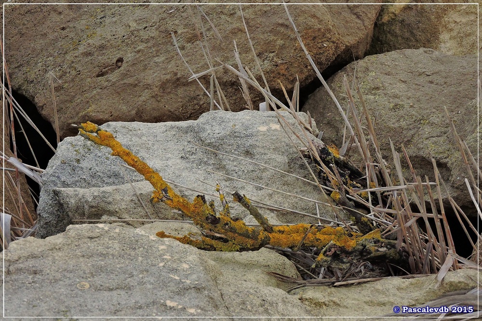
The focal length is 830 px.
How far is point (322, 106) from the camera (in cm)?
177.6
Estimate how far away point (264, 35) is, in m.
1.763
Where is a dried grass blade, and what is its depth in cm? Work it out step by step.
Pixel: (319, 73)
Edges: (283, 4), (358, 143)
Apparent size = sqrt((358 - 283)**2 + (143 - 4)**2) = 158 px
Real size ~ 24.7 cm
Depth = focal length * real size / apparent size = 830 * 24.7 / 158 = 129.8 cm
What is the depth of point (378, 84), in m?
1.747
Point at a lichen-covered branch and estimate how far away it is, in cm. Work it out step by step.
Pixel: (238, 228)
Edges: (81, 134), (394, 254)
Apparent size = sqrt((394 - 81)**2 + (254 - 134)**2) = 335 px
Real size ~ 50.6 cm
Depth = focal length * real size / apparent size = 830 * 50.6 / 335 = 125.4 cm
